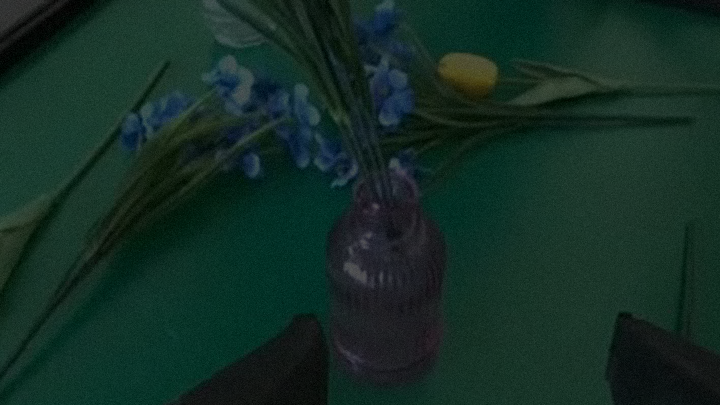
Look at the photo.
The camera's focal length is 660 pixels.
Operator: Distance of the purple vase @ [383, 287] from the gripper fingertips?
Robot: 20.5 centimeters
